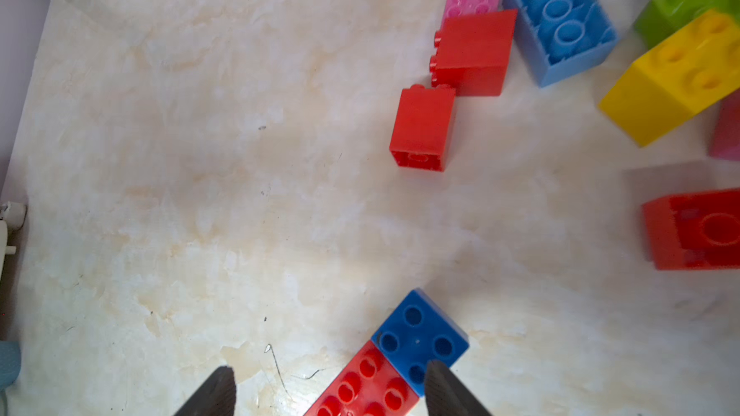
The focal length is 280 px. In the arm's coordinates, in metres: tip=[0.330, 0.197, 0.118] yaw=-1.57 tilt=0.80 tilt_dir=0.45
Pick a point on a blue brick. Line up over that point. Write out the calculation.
Blue brick: pixel (416, 337)
Going straight down, the gripper lands at: (372, 353)
Gap right in the image: about 0.022 m
Gap up in the image: about 0.009 m
Image right, in the arm's axes = (cos(yaw), sin(yaw)) = (cos(-1.57), sin(-1.57)) = (0.001, -1.000)
Image up, in the arm's axes = (-sin(yaw), cos(yaw)) = (1.000, 0.001)
Move = gap right * image right + gap up * image up = 0.022 * (0.001, -1.000) + 0.009 * (1.000, 0.001) = (0.009, -0.022) m
Target = tip + move = (0.330, 0.197) + (0.009, -0.022) = (0.339, 0.175) m
Distance to move = sqrt(0.009^2 + (-0.022)^2) = 0.024 m
Lined up before the move (within 0.02 m)? 0.024 >= 0.02, so no
